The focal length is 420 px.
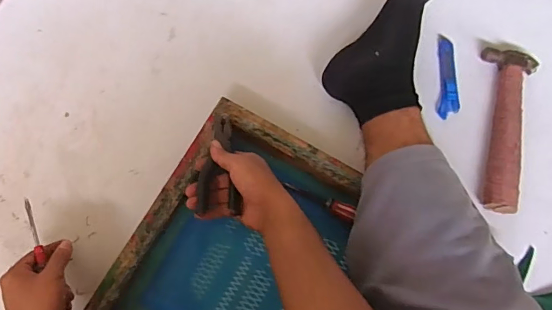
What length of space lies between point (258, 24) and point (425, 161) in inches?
13.02

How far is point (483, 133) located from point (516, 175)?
0.258ft

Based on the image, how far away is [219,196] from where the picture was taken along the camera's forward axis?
544 millimetres

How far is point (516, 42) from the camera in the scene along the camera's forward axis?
2.399 ft

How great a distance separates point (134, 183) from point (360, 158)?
1.082 feet

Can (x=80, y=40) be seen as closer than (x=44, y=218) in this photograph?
No

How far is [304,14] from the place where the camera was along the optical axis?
2.260 feet

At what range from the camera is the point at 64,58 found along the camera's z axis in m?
0.613

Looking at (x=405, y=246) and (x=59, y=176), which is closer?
(x=405, y=246)

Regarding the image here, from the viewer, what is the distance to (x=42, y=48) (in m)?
0.613

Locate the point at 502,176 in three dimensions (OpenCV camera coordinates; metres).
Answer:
(0.311, 0.031, 0.632)

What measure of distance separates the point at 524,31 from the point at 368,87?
30.3 centimetres

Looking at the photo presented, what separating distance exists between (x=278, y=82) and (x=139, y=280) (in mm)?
357

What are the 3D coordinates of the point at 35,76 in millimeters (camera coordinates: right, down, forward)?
(-367, -121, 600)

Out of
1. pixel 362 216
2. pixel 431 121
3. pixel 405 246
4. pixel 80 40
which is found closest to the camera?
pixel 405 246

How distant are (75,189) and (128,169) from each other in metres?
0.082

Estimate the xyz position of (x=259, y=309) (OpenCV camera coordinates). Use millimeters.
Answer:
(-25, 213, 572)

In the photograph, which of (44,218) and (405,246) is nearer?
(405,246)

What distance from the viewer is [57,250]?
19.18 inches

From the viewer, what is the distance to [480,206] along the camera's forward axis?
25.19 inches

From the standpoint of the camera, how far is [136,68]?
630 mm

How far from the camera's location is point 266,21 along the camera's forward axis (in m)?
0.681

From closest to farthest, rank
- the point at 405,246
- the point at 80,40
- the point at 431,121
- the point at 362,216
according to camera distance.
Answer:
the point at 405,246 < the point at 362,216 < the point at 80,40 < the point at 431,121
